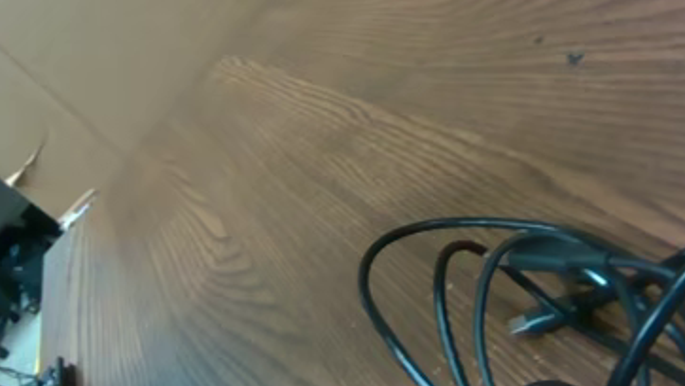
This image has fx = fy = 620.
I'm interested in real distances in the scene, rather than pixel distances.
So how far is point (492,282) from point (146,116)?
75 centimetres

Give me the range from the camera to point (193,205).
64 centimetres

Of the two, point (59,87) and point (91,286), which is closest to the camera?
Point (91,286)

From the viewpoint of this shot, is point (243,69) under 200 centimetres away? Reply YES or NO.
YES

